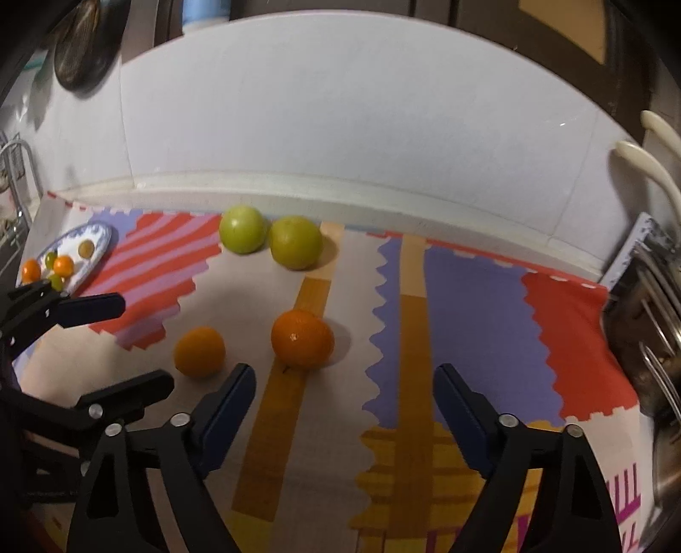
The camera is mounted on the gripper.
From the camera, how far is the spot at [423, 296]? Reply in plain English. About 23.2cm.
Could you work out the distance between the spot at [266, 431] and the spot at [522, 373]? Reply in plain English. About 20.4cm apart.
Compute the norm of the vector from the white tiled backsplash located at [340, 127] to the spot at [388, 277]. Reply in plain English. They're about 15.4cm apart.
